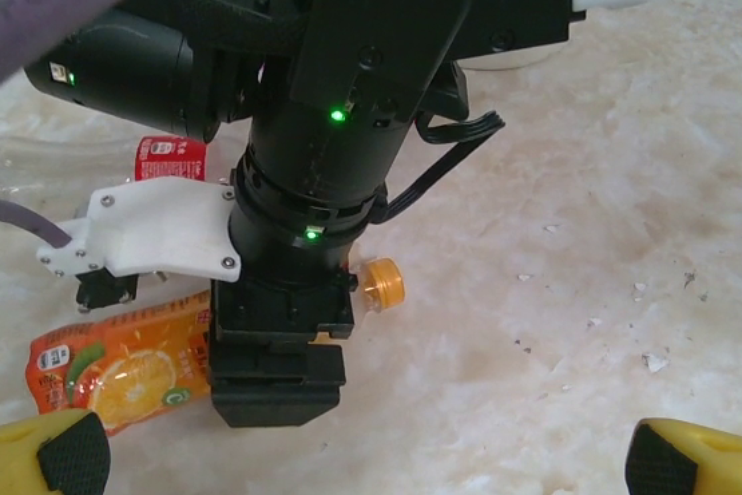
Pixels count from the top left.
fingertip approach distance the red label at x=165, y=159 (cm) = 26.3
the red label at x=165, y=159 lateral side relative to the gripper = left
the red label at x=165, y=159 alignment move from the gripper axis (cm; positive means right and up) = -13.2, -2.7
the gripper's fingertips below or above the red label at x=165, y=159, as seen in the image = below
